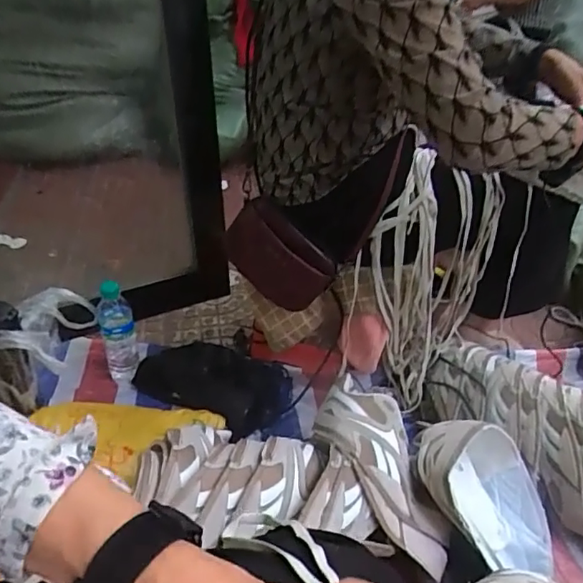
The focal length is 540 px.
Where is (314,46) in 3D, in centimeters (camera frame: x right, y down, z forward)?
(3.4, -35.7, 78.1)

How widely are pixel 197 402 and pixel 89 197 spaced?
91.8cm

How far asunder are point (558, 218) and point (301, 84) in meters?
0.530

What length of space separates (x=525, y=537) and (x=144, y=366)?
72.1 centimetres

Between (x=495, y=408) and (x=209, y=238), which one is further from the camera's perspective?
(x=209, y=238)

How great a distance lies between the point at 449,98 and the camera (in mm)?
667

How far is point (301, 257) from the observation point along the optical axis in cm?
88.9

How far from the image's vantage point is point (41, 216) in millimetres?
1617

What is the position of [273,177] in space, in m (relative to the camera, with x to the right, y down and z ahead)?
(-0.031, -0.192, 0.899)

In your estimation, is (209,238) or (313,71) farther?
(209,238)

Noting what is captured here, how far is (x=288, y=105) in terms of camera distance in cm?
81.5

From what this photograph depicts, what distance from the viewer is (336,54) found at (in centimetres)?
78.5

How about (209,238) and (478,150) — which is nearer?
(478,150)

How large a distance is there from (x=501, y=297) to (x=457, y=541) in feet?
1.520

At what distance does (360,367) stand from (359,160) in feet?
1.268

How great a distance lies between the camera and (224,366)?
1.064 metres

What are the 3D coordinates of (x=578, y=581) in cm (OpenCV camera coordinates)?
(42.6, 43.1, 79.6)

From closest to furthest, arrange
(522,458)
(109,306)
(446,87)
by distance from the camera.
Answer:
(446,87) < (522,458) < (109,306)

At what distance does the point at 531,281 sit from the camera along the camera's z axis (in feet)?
3.423

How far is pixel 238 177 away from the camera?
2.011 meters

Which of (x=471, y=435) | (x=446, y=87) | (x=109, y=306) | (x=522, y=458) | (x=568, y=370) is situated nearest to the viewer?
(x=446, y=87)

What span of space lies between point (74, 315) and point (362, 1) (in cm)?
75.2

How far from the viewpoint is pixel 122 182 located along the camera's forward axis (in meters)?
1.626
